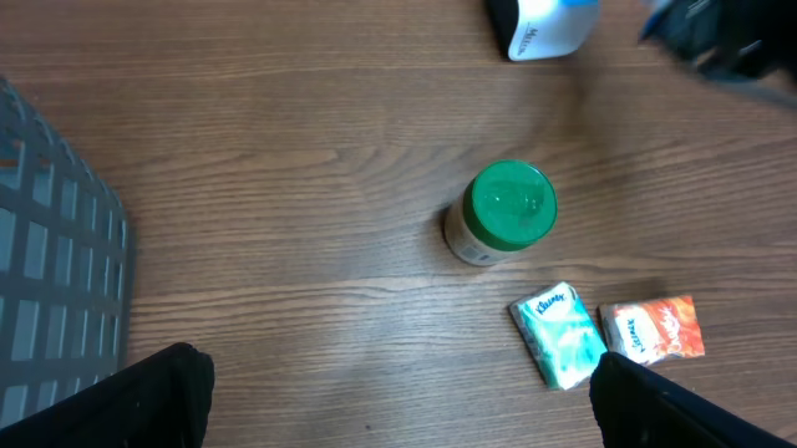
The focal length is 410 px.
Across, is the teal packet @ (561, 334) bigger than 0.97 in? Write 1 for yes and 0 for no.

1

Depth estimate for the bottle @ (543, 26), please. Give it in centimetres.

39.2 cm

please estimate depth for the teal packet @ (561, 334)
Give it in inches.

12.8 in

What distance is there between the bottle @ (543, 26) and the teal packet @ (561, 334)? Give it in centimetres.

29.0 cm

